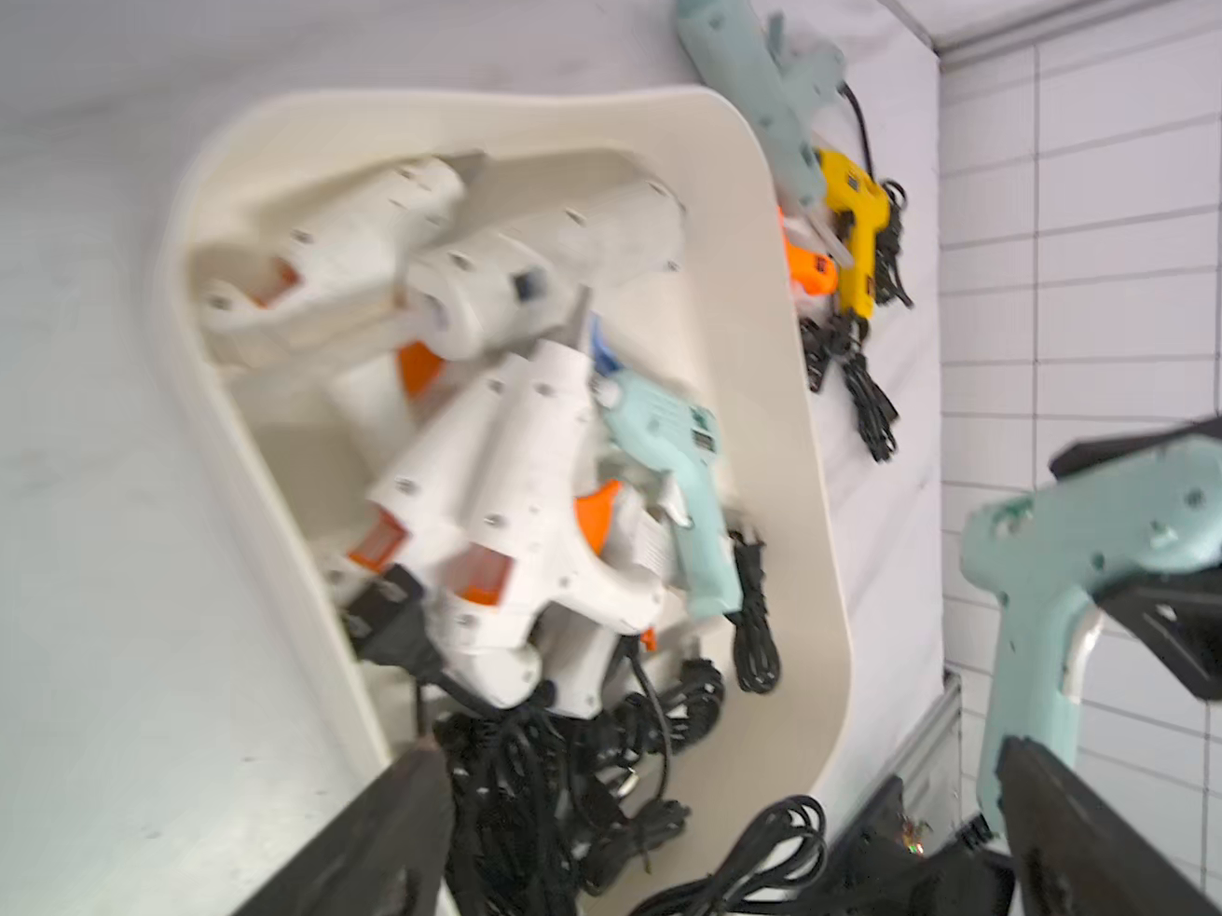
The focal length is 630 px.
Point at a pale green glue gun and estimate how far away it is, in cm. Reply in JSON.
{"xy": [668, 434], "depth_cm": 30.6}
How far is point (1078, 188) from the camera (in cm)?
67.6
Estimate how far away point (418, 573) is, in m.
0.207
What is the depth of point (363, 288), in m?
0.219
